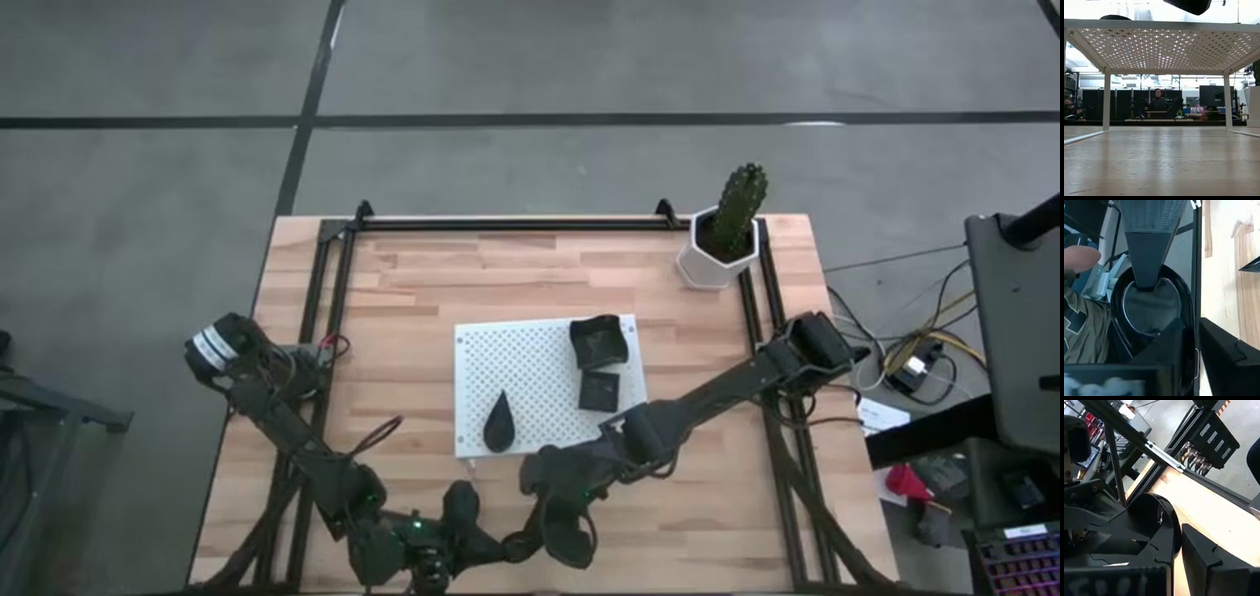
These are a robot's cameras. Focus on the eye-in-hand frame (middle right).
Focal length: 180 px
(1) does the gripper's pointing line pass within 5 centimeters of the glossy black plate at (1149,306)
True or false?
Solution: true
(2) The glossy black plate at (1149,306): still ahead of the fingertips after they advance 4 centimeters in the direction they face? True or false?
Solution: false
